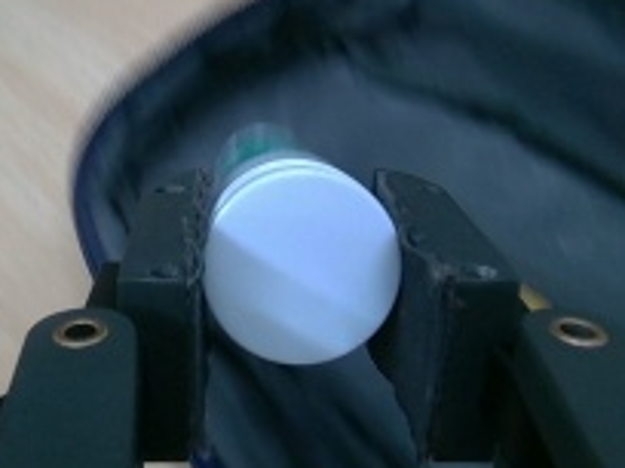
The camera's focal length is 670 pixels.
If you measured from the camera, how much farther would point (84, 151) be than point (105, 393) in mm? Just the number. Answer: 103
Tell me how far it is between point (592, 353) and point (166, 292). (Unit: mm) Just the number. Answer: 44
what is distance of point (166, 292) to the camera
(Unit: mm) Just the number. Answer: 73
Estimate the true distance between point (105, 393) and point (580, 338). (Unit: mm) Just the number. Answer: 49
